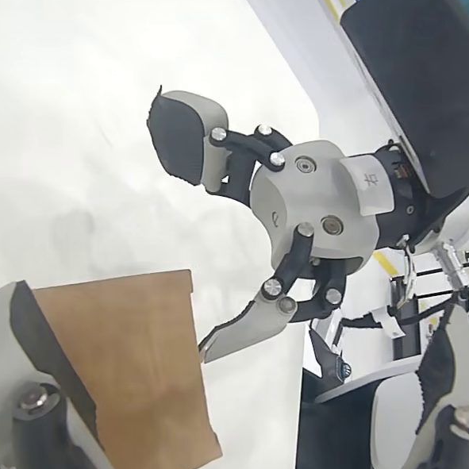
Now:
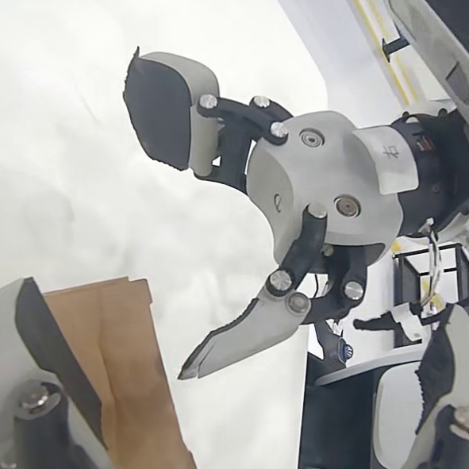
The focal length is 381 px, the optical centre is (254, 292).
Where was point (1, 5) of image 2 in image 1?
[36, 49]
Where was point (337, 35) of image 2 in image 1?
[332, 70]
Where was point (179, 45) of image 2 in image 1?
[194, 84]
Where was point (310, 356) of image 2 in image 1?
[307, 372]
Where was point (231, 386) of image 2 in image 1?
[233, 390]
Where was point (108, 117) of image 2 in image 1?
[124, 145]
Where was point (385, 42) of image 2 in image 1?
hidden
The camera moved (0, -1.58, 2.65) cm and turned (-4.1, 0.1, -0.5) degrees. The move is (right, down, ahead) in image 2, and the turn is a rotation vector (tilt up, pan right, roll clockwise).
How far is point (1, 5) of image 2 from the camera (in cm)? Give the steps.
In image 1: (36, 49)
Lens distortion: too large to triangulate
Estimated depth ≈ 20.4 cm
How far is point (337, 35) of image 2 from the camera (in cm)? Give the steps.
In image 1: (332, 70)
Lens distortion: too large to triangulate
Estimated depth ≈ 228.7 cm
